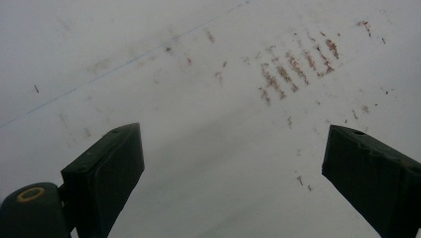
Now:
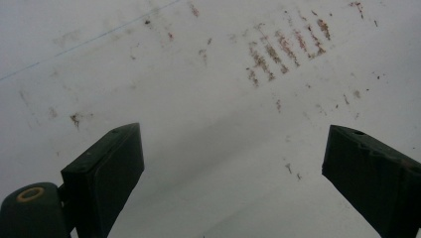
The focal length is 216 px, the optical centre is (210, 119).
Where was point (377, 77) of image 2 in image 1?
[386, 92]
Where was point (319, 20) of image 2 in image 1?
[327, 40]
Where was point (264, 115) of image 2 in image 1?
[276, 131]
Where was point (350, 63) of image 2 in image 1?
[358, 80]
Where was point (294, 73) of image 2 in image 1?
[304, 91]
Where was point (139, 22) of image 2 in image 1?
[161, 49]
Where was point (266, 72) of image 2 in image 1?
[278, 91]
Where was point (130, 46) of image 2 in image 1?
[153, 71]
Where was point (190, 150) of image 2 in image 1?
[208, 164]
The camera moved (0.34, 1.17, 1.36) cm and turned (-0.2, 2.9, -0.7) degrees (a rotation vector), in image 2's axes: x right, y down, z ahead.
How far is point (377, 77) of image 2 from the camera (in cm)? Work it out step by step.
Match in image 1: (386, 92)
Lens distortion: small
With the camera's turn undone = (386, 92) rotated by (0.2, -2.9, 0.7) degrees = (369, 94)
Parallax in y = 94 - 77 = 17 px
Pixels from centre = 94 - 119 = -25 px
Depth = (focal length * move down - pixels from centre * move ahead) / parallax = (216 * 1.17 - (-25) * 1.36) / 17 = (252.72 - (-34)) / 17 = 286.72 / 17 = 16.9 cm
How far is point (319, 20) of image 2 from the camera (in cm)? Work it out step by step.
Match in image 1: (327, 40)
Lens distortion: small
With the camera's turn undone = (327, 40) rotated by (0.2, -2.9, 0.7) degrees = (314, 43)
Parallax in y = 43 - 20 = 23 px
Pixels from centre = 43 - 119 = -76 px
Depth = (focal length * move down - pixels from centre * move ahead) / parallax = (216 * 1.17 - (-76) * 1.36) / 23 = (252.72 - (-103.36)) / 23 = 356.08 / 23 = 15.5 cm
